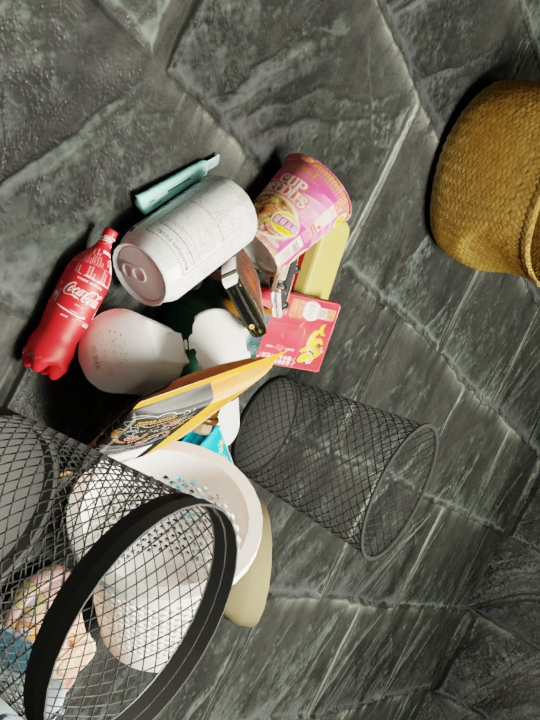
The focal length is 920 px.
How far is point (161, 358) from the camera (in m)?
0.827
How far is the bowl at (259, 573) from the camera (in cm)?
109.5
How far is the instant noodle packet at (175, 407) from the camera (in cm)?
87.0
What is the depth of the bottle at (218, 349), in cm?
101.9
